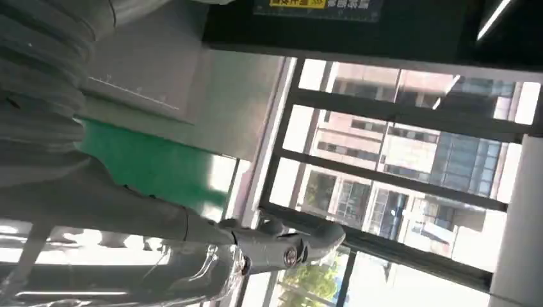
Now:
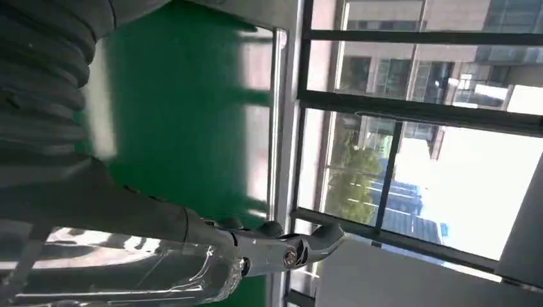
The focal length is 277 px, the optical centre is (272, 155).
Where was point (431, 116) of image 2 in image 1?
[387, 243]
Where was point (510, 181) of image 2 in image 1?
out of view
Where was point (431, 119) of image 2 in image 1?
[387, 247]
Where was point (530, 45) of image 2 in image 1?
[469, 194]
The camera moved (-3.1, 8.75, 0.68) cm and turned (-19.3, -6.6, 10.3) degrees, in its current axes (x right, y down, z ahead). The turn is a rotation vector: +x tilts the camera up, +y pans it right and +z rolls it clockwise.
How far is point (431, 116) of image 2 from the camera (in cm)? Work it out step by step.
Match in image 1: (387, 243)
Lens distortion: small
With the camera's turn undone = (387, 243) rotated by (19.3, 6.6, -10.3) degrees = (427, 124)
Shift in y = 124 - 116 = 8 px, too small to triangulate
Estimated depth ≈ 239.5 cm
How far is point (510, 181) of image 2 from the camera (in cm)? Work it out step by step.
Match in image 1: out of view, so can't triangulate
Estimated depth ≈ 224.2 cm
